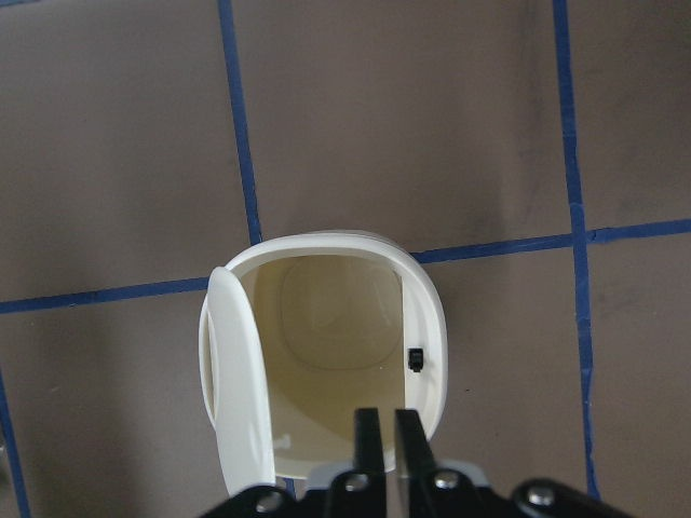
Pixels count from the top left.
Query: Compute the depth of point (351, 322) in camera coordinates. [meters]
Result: The depth is 0.376 m.
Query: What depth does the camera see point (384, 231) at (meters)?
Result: Approximately 0.379 m.
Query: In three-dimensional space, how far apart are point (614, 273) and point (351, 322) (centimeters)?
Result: About 19.9 cm apart.
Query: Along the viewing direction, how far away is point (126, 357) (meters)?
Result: I'd estimate 0.407 m.
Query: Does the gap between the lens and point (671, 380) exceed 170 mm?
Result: Yes.
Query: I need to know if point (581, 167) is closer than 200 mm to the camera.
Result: No.
